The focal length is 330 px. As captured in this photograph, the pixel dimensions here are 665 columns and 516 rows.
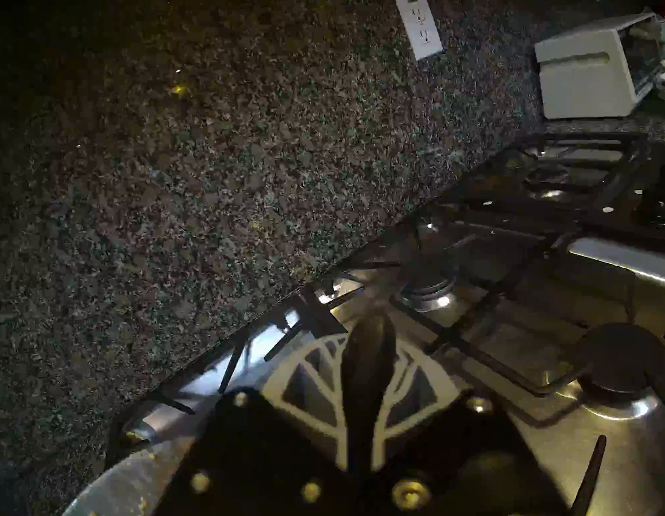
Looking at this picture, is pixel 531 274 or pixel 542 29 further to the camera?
pixel 542 29

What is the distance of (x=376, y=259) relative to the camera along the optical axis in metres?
0.472

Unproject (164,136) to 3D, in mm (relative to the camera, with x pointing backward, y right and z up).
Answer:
(-411, -221, 157)

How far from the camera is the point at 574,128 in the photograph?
606 mm

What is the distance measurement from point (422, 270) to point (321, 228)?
0.198m

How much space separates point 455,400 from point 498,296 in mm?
264

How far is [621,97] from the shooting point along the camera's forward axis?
0.520m

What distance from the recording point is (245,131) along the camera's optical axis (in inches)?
17.78

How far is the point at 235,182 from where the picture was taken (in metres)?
0.464

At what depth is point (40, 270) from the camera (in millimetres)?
383

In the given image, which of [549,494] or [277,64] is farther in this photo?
[277,64]

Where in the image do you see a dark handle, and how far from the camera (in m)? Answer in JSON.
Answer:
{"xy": [368, 377], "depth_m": 0.098}

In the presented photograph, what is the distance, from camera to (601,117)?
1.916 feet

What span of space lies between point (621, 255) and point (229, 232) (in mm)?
498

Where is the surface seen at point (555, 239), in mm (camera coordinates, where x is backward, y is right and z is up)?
(-339, 254, 21)

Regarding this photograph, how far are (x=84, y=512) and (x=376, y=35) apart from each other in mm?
656

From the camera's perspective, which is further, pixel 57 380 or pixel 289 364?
pixel 57 380

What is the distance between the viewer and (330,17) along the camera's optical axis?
454mm
